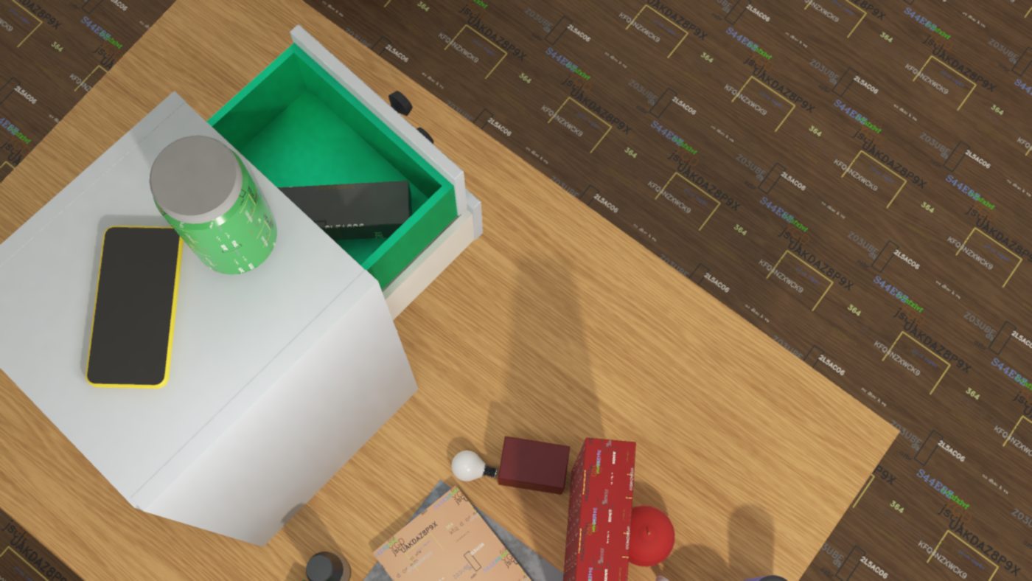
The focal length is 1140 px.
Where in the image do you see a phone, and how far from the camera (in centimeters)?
(135,307), 101.8 centimeters

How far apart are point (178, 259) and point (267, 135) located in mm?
222

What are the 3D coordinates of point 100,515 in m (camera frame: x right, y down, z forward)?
(-0.533, 0.288, 1.469)

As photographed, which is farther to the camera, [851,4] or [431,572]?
[851,4]

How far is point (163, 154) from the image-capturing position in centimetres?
90.8

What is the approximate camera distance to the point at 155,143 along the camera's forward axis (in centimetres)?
107.0

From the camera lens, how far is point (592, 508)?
3.934ft

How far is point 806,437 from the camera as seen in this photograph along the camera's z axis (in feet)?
4.938

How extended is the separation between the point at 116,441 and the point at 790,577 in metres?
0.868

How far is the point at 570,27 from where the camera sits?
2474 millimetres

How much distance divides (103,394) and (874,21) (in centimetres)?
198.7

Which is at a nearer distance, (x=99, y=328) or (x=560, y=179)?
(x=99, y=328)

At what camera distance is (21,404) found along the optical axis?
59.37 inches

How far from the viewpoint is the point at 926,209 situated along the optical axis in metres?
2.366

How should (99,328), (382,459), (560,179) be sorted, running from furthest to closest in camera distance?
(560,179), (382,459), (99,328)

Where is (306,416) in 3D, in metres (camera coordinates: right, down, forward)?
(-0.215, 0.129, 1.172)

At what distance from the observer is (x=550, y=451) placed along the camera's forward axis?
142.8 centimetres

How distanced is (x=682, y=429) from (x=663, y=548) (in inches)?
6.82

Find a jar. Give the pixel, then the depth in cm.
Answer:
(213, 204), 89.7 cm
